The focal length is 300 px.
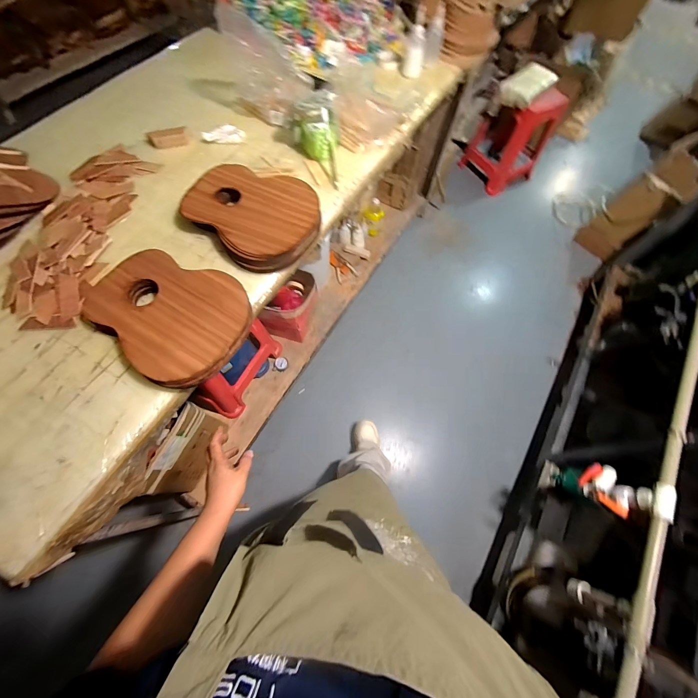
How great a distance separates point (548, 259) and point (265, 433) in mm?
1919

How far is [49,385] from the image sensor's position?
0.588 metres

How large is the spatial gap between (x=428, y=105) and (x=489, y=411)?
1221 mm

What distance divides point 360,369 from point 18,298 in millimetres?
1177

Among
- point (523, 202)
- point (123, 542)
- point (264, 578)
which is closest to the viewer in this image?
point (264, 578)

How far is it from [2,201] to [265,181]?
0.563m

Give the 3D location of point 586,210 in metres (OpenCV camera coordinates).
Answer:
(1.603, -0.934, 2.050)

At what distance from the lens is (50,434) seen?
559 millimetres

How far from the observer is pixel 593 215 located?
203.2cm

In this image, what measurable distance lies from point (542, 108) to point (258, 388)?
2026 millimetres

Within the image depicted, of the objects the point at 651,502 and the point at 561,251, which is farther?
the point at 561,251

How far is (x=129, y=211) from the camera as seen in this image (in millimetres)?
738

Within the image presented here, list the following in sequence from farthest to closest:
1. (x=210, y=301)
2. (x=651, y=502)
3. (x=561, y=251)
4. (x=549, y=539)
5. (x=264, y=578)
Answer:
1. (x=561, y=251)
2. (x=549, y=539)
3. (x=651, y=502)
4. (x=210, y=301)
5. (x=264, y=578)

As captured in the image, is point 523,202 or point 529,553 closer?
point 529,553

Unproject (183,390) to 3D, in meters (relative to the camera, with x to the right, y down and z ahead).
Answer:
(-0.331, 0.084, 0.607)

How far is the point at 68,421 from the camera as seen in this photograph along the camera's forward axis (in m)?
0.568

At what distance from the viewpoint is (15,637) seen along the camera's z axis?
1.054 m

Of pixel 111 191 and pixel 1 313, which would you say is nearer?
pixel 1 313

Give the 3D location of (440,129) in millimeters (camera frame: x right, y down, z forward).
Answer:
(451, -1078, 1492)

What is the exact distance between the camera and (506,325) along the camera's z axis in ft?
4.919

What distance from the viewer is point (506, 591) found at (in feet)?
3.164

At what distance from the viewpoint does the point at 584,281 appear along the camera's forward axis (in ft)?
5.858

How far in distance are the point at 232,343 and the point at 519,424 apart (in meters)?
1.333
